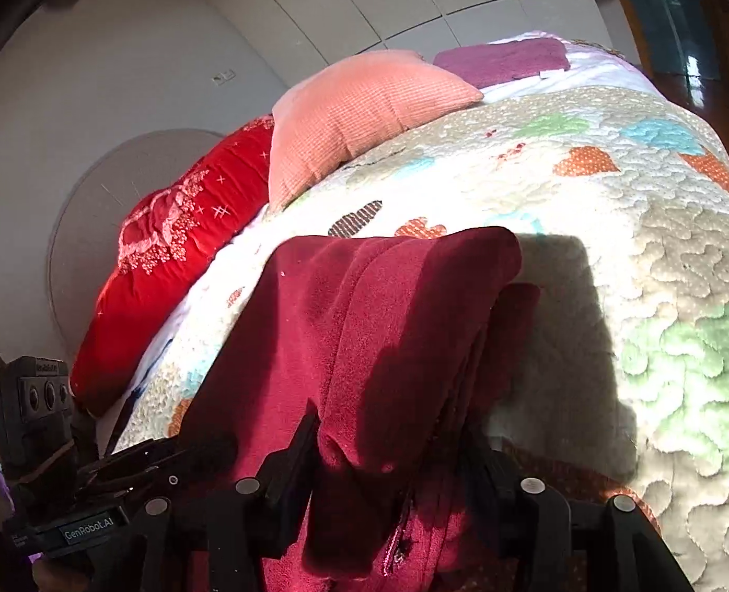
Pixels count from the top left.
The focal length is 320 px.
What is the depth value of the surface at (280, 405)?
approximately 6 in

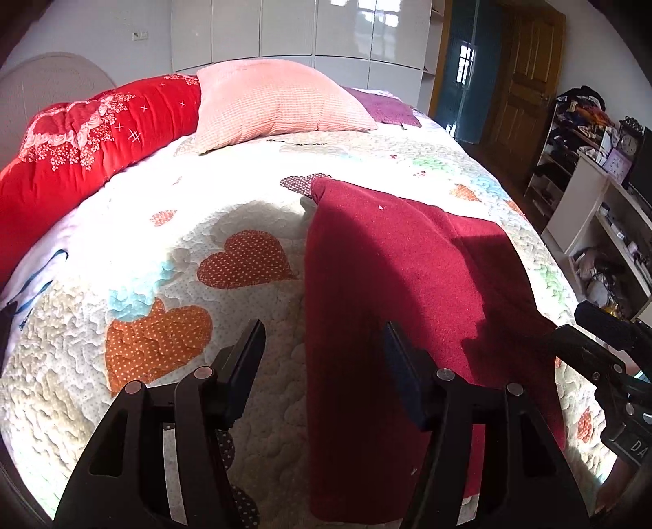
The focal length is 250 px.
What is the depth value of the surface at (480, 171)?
approximately 18 in

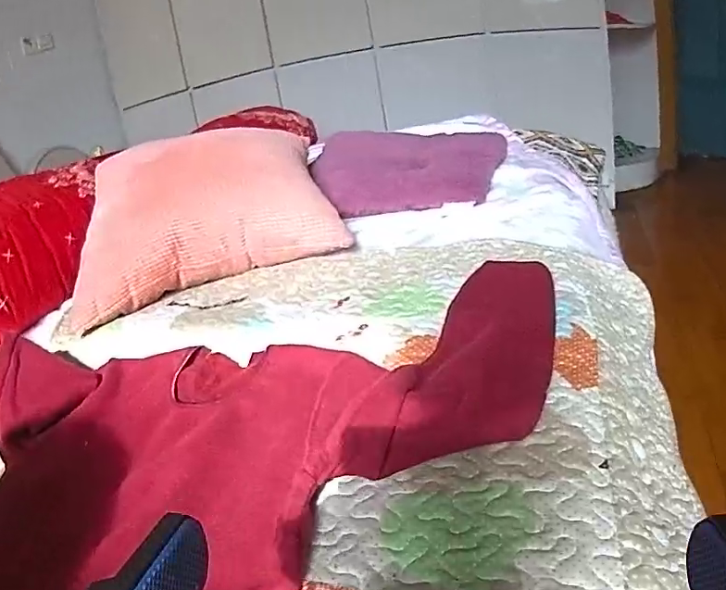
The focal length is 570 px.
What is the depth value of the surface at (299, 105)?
approximately 88 in

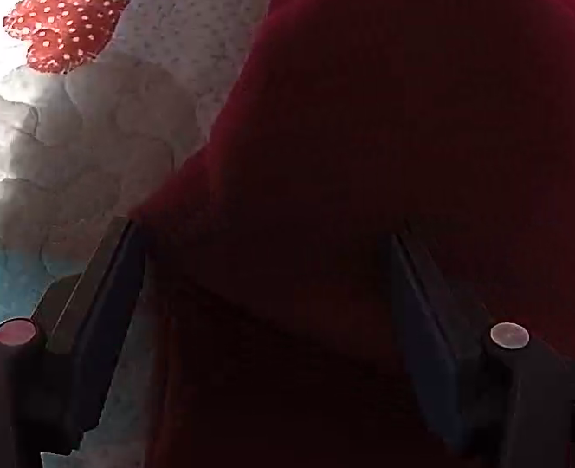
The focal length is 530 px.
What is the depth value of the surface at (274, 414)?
approximately 5 in

